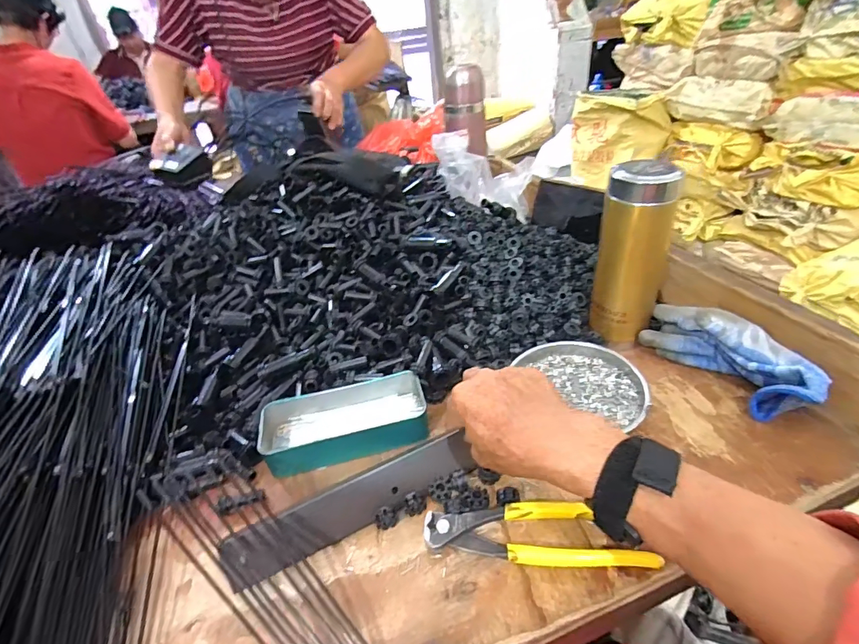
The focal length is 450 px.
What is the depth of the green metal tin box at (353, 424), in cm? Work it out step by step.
Edge pixels: (256, 447), (426, 402)
Real span across the line of sight ~ 17.0 cm
Apparent span = sqrt((426 - 256)**2 + (447 - 402)**2) = 176 px
Distance from the camera = focal length * real span / apparent span = 450 * 17.0 / 176 = 43.5 cm
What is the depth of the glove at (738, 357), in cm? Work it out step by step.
Edge pixels: (657, 304), (811, 406)
Real span across the line of sight ~ 17.6 cm
Apparent span = sqrt((811 - 657)**2 + (406 - 304)**2) = 185 px
Distance from the camera = focal length * real span / apparent span = 450 * 17.6 / 185 = 42.8 cm
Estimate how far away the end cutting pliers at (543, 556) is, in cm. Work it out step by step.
Edge pixels: (426, 547), (658, 555)
Real span across the line of sight ~ 17.2 cm
Apparent span = sqrt((658 - 426)**2 + (555 - 547)**2) = 232 px
Distance from the camera = focal length * real span / apparent span = 450 * 17.2 / 232 = 33.4 cm
